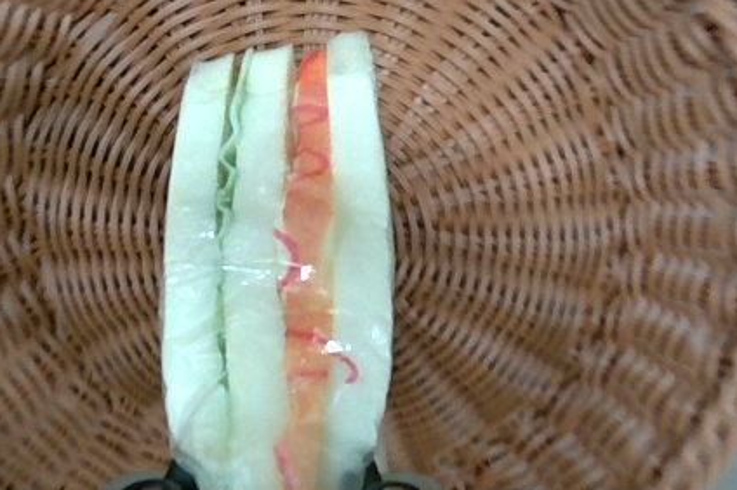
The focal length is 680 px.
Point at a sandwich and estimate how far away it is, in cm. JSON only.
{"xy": [280, 322], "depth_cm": 14.2}
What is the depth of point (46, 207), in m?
0.25
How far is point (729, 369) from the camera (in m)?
0.20
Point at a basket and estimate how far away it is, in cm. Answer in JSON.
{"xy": [607, 148], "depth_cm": 23.4}
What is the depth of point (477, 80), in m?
0.23
